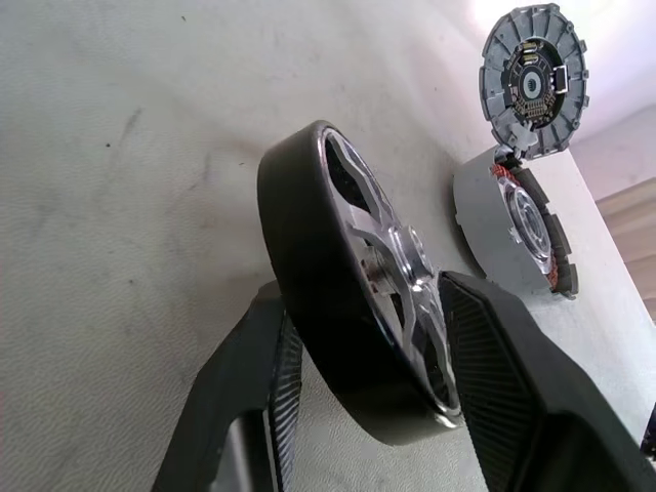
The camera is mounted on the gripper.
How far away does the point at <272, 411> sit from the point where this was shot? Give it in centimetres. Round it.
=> 7
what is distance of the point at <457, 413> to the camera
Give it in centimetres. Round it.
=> 9
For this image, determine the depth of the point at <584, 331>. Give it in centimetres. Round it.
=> 29
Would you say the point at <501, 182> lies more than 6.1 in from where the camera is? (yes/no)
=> yes
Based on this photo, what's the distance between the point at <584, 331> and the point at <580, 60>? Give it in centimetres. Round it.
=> 18
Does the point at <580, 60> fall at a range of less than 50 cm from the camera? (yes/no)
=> yes
